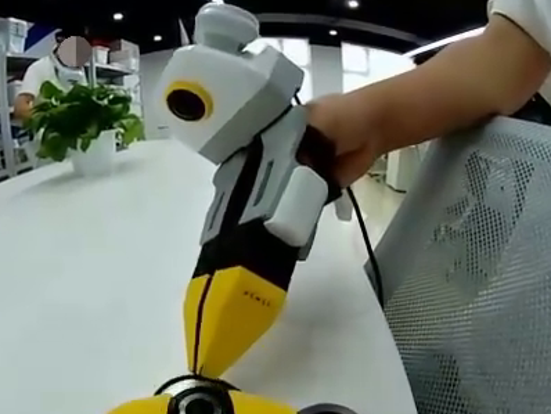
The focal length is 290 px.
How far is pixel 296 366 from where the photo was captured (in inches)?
6.08

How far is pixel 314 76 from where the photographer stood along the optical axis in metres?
5.303

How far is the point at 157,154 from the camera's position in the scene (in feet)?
3.635

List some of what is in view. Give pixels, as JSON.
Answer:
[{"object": "mesh chair", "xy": [522, 341]}, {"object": "thin black rubber ring", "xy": [179, 382]}]

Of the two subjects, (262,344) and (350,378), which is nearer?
(350,378)

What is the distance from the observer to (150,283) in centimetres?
22.5

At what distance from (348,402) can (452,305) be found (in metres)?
0.108

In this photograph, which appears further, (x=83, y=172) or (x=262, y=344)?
(x=83, y=172)

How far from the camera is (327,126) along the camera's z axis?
174 mm

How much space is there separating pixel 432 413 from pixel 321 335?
0.099 m

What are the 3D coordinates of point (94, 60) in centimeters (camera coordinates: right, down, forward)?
(-208.0, -199.0, 285.1)

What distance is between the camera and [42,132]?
59.8 centimetres

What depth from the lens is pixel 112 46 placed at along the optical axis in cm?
357.3

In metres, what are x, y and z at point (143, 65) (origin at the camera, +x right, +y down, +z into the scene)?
(-2.361, -2.898, 4.865)

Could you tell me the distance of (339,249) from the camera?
0.317 metres

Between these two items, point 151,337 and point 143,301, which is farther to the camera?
point 143,301

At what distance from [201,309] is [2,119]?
2607 millimetres

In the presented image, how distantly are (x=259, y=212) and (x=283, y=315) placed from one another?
0.358ft
